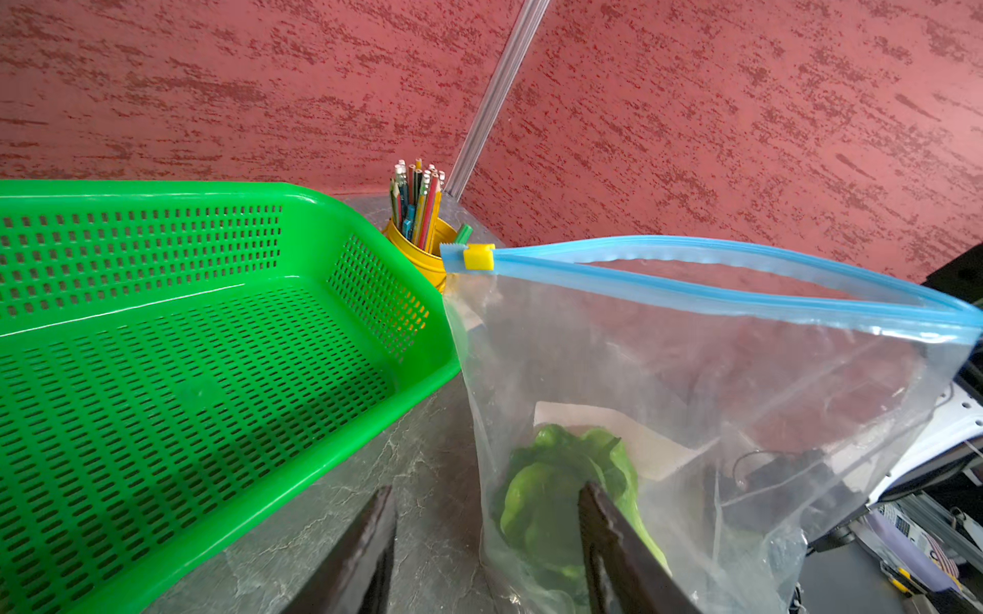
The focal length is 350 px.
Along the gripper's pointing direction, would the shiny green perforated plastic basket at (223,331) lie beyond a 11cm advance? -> yes
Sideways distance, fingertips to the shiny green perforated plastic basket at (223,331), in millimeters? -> 245 left
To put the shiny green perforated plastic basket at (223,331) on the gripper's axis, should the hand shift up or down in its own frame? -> down
